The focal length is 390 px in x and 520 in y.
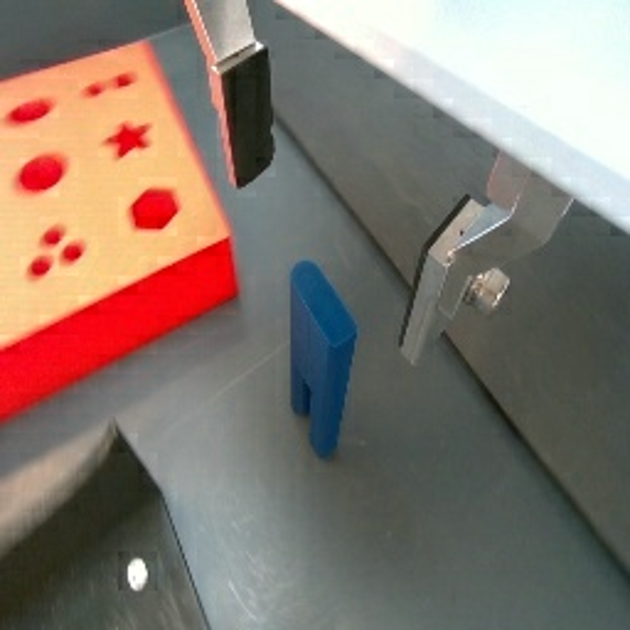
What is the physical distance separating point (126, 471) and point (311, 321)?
110 millimetres

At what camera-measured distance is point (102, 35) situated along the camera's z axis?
1.480ft

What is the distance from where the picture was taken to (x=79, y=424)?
0.828 feet

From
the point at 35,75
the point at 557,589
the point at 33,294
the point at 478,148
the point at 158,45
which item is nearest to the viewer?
the point at 557,589

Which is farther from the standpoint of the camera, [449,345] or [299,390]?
[449,345]

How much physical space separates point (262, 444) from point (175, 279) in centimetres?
10.1

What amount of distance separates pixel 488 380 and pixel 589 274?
7.7cm

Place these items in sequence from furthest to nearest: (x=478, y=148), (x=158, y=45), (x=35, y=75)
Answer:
(x=158, y=45) > (x=35, y=75) > (x=478, y=148)

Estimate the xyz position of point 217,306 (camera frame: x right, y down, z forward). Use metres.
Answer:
(-0.070, -0.005, 0.298)

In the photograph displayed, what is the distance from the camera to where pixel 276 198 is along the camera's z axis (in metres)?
0.35

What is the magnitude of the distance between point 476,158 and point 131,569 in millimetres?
293

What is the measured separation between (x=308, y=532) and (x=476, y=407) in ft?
0.43

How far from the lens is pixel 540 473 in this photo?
246 millimetres

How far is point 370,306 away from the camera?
0.30m

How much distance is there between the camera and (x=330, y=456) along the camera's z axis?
247 mm

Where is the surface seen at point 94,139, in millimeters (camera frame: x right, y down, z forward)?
(-171, -106, 306)

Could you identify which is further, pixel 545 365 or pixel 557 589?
pixel 545 365

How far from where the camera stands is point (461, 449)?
0.25 metres

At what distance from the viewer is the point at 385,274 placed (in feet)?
1.04

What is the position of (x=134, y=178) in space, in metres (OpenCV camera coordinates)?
(-0.130, -0.077, 0.286)

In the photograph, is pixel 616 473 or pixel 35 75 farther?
pixel 35 75

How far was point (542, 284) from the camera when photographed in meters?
0.24

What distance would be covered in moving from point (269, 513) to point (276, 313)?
11.2 cm
